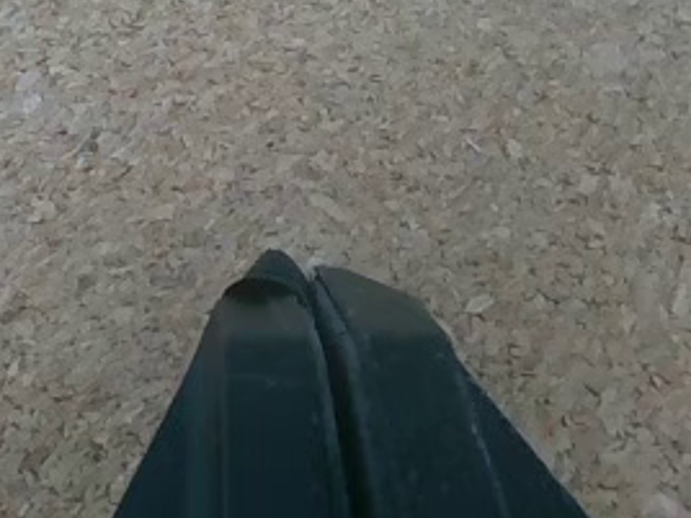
Give me the range from the camera to the surface at [522, 135]. Answer: ~12.9 centimeters
How far is the surface at [220, 220] from where the picture was taken? Answer: ~11.5 centimeters
Is the surface at [122, 253] more distant from the camera than 30 centimeters? Answer: no
How far away does the surface at [174, 124] sit from the point where this was shot? Answer: ~12.3 centimeters
How much distance separates the camera from the surface at [542, 315]? Answer: ~11.3 centimeters
